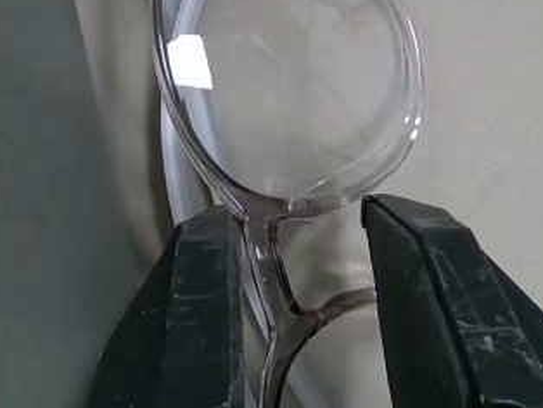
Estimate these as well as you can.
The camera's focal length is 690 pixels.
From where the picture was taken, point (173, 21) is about 12.1 cm away.
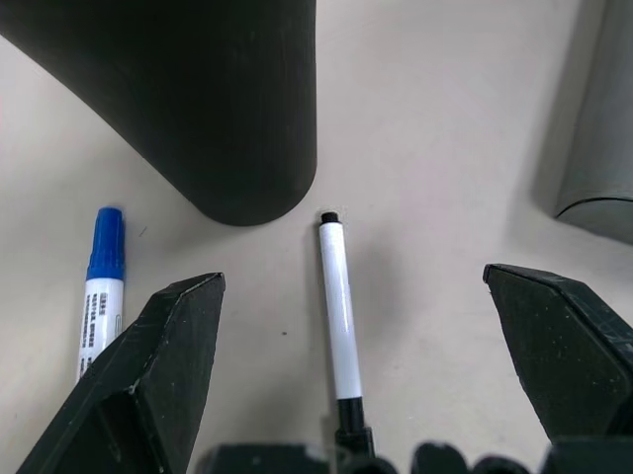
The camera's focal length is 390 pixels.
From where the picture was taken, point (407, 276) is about 14.8 cm away.
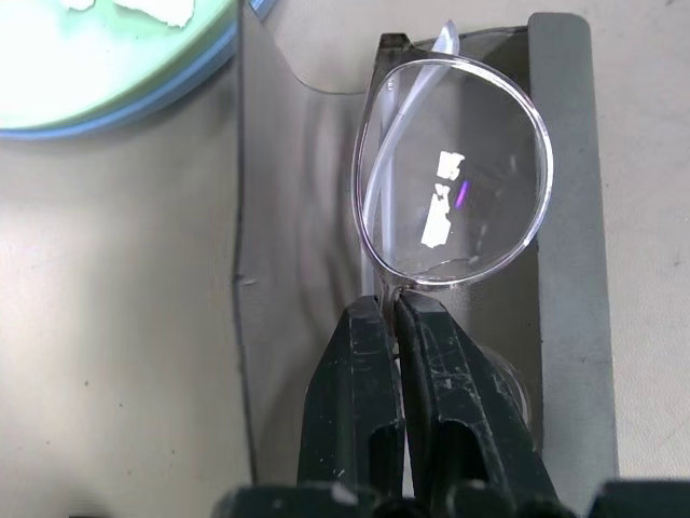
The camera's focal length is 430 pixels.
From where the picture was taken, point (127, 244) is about 17.1 cm away.
